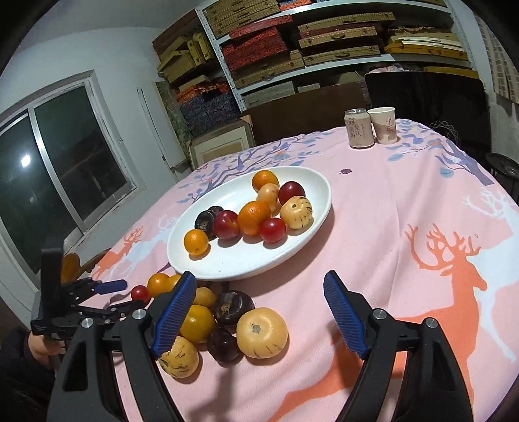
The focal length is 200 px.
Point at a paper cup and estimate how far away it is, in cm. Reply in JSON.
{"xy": [382, 116], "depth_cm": 34.5}
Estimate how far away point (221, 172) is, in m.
0.588
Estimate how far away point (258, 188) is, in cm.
32.1
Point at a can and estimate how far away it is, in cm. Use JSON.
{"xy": [357, 120], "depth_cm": 37.2}
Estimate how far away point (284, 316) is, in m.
0.165
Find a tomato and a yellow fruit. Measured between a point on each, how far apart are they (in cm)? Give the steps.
Tomato: pixel (272, 229), depth ~ 23.0 cm
Yellow fruit: pixel (179, 362), depth ~ 12.4 cm
Difference in the image plane ~ 13.4 cm
Depth difference = 23.0 - 12.4 = 10.6 cm
Straight-line distance = sqrt(difference in the image plane**2 + depth difference**2) = sqrt(13.4**2 + 10.6**2) = 17.1 cm
